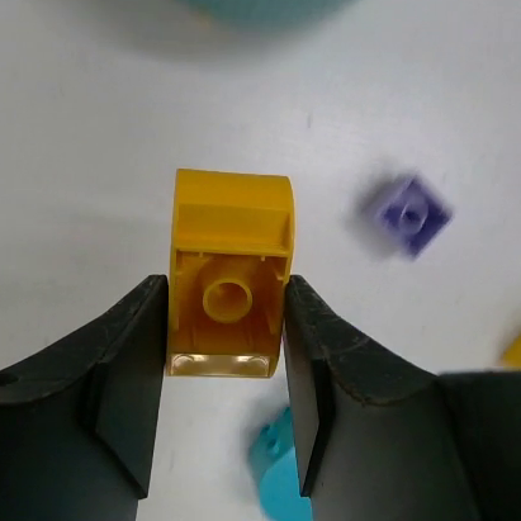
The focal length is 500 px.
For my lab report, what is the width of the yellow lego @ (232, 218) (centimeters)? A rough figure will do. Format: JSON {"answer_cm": 3}
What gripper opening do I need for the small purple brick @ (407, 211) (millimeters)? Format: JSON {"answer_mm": 35}
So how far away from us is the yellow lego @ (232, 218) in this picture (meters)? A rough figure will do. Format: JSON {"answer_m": 0.13}
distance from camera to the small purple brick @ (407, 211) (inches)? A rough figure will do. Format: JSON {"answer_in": 10}
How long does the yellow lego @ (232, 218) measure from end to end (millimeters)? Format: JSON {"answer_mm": 56}
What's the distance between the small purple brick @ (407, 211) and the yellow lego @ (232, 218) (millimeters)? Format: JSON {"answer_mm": 152}
